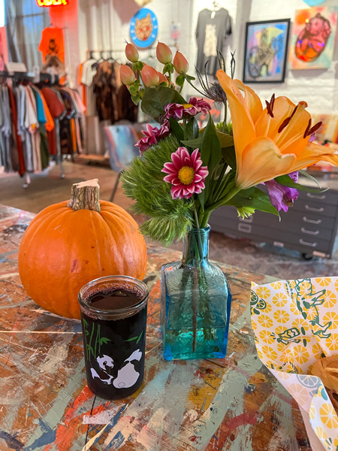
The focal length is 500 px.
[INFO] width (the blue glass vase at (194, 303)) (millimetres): 87
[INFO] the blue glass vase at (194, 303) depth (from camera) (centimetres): 62
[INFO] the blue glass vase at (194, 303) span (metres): 0.16
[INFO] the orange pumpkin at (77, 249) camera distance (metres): 0.69
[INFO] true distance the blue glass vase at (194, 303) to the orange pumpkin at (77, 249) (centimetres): 18
